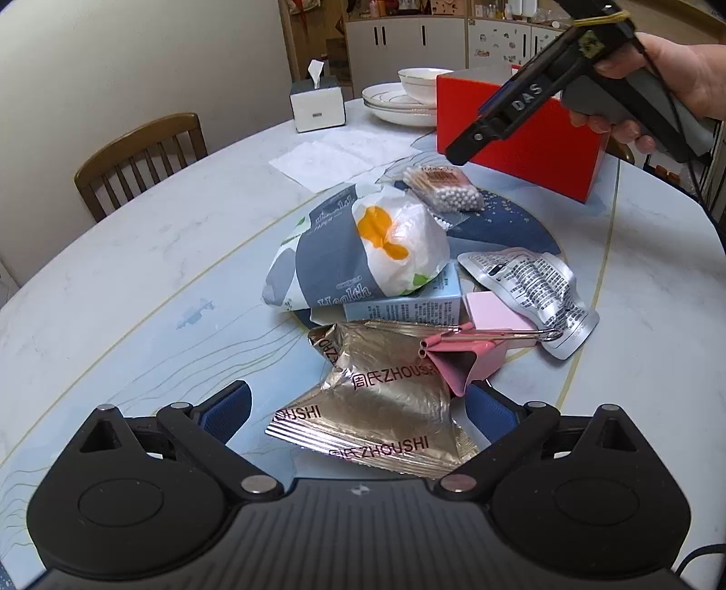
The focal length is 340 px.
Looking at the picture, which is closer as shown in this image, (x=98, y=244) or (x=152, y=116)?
(x=98, y=244)

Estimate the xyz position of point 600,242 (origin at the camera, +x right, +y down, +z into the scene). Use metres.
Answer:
(0.233, -0.058, 0.264)

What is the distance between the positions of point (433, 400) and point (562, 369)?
10.6cm

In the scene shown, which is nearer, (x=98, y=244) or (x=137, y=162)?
(x=98, y=244)

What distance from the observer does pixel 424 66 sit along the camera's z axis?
6.090ft

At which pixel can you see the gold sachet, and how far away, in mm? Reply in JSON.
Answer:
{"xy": [376, 408], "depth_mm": 137}

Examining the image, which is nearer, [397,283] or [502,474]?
[502,474]

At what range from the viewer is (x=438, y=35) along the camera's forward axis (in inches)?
64.37

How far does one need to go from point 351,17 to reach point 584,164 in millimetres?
2643

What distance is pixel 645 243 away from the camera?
0.852 feet

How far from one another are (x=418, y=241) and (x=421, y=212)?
0.019 metres

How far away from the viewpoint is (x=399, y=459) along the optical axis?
0.423ft

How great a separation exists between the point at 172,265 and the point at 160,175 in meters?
0.900

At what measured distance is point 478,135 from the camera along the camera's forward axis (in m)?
0.195

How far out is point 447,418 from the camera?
138mm

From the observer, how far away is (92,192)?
77.0 centimetres

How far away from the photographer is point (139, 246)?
0.337 metres

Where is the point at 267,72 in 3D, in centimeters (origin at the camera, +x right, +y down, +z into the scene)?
(-36.1, -90.4, 107.7)
